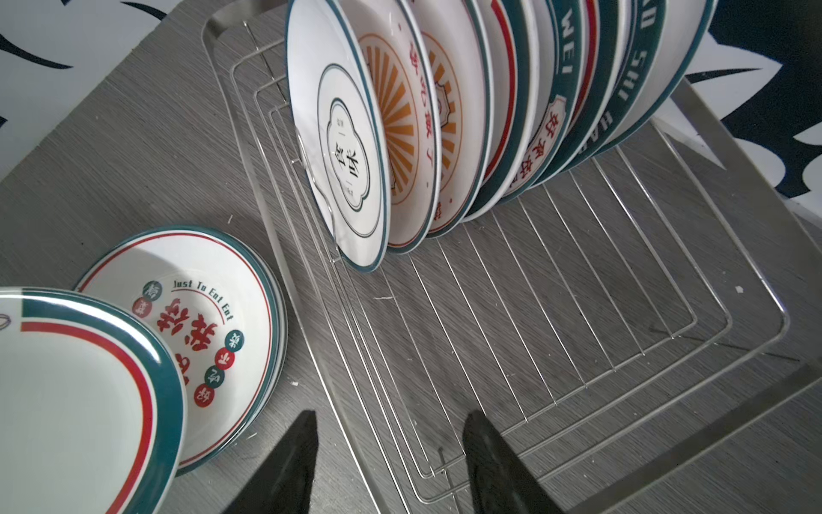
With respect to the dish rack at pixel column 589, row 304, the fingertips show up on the left side of the frame.
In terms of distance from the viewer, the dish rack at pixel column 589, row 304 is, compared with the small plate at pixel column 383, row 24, farther.
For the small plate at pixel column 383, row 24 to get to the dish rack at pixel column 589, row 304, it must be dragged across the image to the right.
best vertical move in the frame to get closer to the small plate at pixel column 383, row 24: up
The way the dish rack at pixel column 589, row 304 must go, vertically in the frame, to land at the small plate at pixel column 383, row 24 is up.
